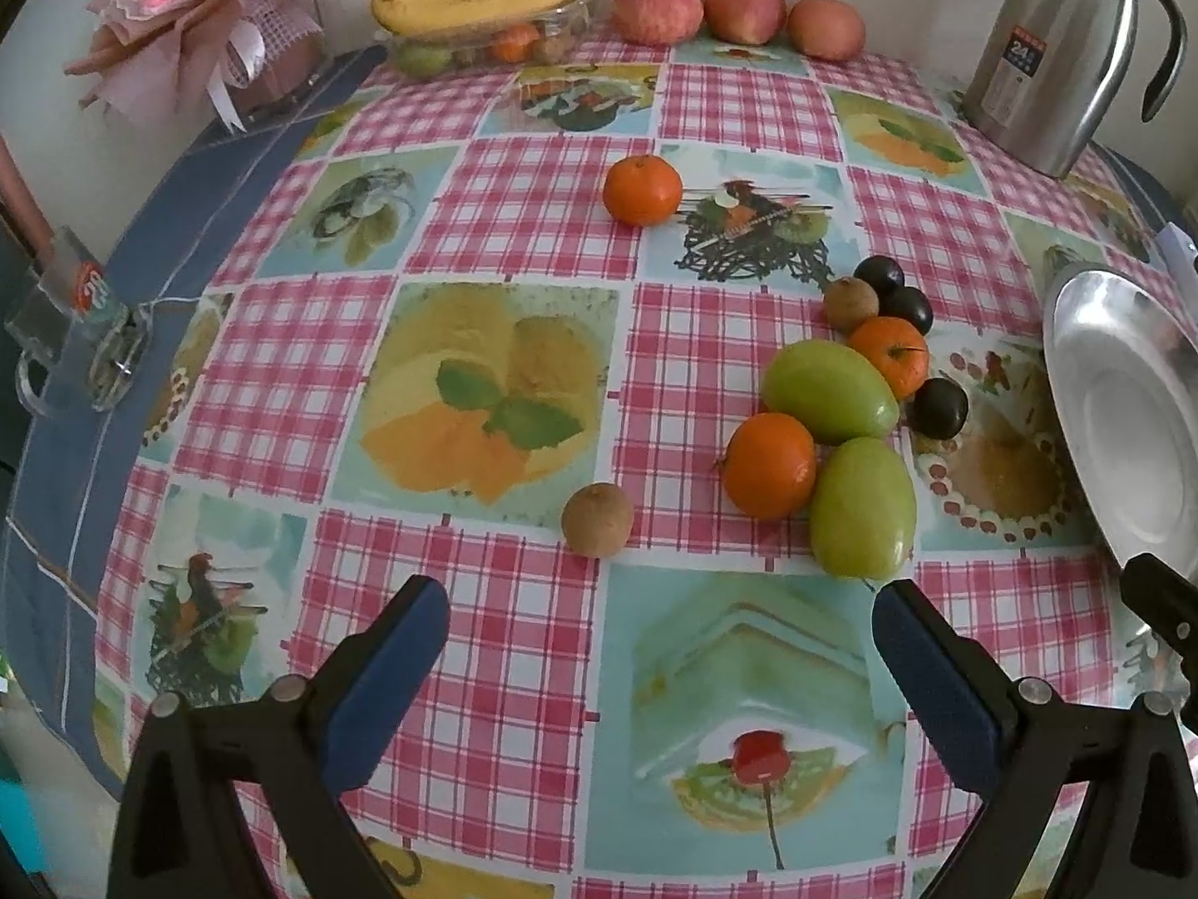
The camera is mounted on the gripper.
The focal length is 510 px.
**Question:** If I flick the green mango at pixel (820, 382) sideways toward whichever left-or-right border of the image is closest, does it go left or right?
**Answer:** Right

**Question:** To drag the green mango away from the centre of the photo, which way should it be pulled, right or left?
**Answer:** Right

